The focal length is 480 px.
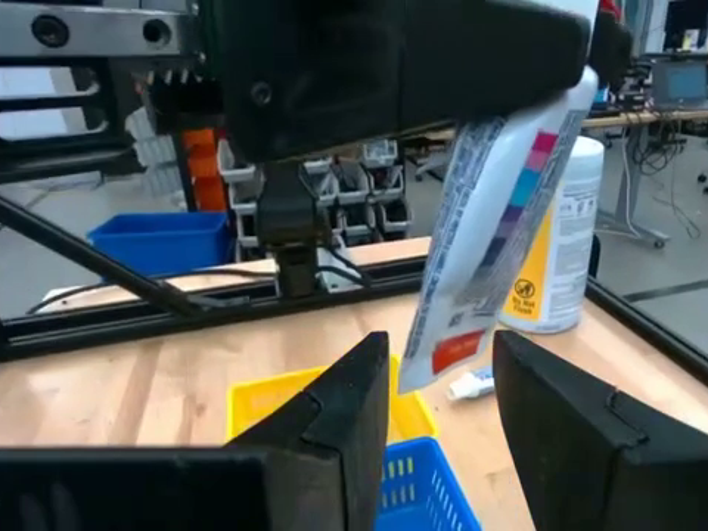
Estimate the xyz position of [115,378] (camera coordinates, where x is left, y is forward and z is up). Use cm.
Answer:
(25.6, 53.3, -12.2)

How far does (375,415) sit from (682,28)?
5.78 m

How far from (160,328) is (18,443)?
7.21 inches

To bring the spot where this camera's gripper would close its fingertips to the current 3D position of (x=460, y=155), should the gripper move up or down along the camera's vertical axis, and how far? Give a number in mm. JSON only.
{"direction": "up", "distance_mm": 42}

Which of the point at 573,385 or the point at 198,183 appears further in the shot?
the point at 198,183

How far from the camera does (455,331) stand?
0.12 meters

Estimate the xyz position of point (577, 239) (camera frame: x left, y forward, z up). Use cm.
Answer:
(-24.1, 49.3, 2.8)

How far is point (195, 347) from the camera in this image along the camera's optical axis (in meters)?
0.58

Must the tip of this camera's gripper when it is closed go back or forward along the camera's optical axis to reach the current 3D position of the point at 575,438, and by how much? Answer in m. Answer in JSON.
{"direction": "back", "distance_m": 0.044}

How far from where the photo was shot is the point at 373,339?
10.0 centimetres

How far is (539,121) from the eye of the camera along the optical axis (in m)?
0.09

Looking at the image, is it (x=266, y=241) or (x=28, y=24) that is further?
(x=266, y=241)

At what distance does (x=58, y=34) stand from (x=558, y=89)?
97 millimetres

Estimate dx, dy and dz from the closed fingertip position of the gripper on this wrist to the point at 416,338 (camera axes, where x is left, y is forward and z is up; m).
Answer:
(0.004, 0.007, 0.002)

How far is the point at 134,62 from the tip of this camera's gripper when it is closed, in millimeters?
93

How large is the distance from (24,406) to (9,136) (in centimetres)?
49.7

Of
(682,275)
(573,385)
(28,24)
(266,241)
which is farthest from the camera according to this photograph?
(682,275)

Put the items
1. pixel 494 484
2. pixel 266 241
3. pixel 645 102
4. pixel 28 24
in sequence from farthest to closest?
pixel 645 102 > pixel 266 241 > pixel 494 484 > pixel 28 24

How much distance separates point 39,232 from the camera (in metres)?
0.53

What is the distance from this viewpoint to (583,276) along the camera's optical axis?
526mm

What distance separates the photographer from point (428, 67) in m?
0.09

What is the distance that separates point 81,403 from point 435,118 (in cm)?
52.7

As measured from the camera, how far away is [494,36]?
82mm

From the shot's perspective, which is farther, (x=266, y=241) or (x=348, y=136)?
(x=266, y=241)

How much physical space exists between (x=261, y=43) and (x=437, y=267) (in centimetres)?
6.1

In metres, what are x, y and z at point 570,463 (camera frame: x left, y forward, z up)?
(-0.032, 0.066, -0.029)

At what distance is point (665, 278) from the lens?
92.70 inches
